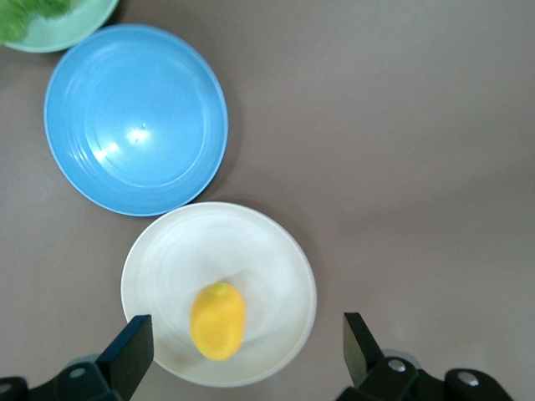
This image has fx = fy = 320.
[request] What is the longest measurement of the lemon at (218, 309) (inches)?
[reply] About 3.3 inches
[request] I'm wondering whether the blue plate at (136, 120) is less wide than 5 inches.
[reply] No
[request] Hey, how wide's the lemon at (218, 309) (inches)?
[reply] About 2.3 inches
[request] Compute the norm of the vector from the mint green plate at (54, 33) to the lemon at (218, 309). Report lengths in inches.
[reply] About 13.3 inches
